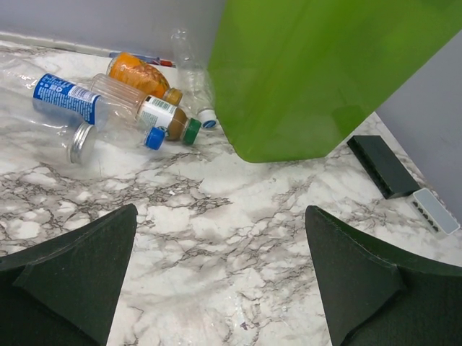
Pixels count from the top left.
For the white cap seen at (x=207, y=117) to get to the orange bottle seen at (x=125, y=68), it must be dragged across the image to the left.
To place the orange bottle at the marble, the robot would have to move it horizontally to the right in the image.
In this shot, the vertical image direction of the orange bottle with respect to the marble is up.
